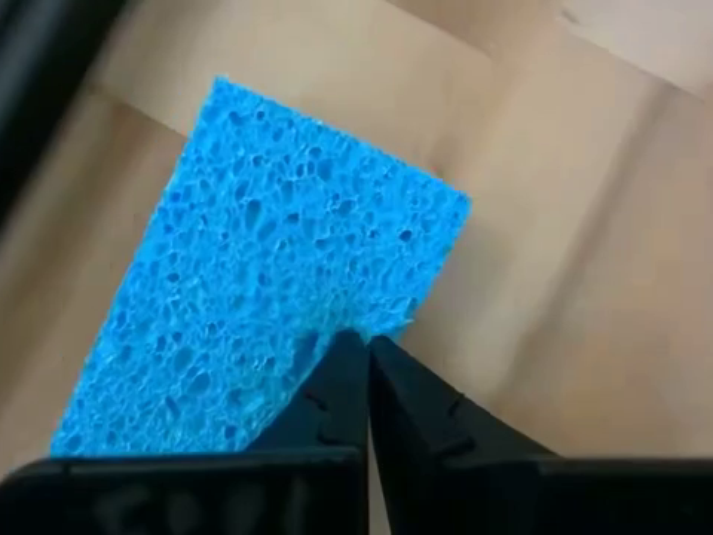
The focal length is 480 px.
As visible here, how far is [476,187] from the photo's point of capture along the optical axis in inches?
5.18

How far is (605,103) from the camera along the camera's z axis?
131 mm

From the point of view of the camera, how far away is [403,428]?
2.90 inches

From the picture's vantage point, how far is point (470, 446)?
0.199ft

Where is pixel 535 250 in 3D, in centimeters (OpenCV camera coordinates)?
(4.7, -0.5, 13.0)

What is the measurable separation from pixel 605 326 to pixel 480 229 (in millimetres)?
41

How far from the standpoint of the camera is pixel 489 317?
0.426 feet

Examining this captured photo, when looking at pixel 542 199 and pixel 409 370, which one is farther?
pixel 542 199

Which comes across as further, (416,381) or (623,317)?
(623,317)

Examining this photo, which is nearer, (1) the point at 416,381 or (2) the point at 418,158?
(1) the point at 416,381

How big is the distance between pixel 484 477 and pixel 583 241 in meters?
0.099

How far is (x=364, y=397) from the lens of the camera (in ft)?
0.248

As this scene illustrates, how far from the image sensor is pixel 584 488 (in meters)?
0.037

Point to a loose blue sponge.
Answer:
(265, 283)

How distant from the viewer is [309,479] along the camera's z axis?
35 mm

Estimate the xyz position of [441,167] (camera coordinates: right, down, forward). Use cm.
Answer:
(2.3, -2.7, 13.2)
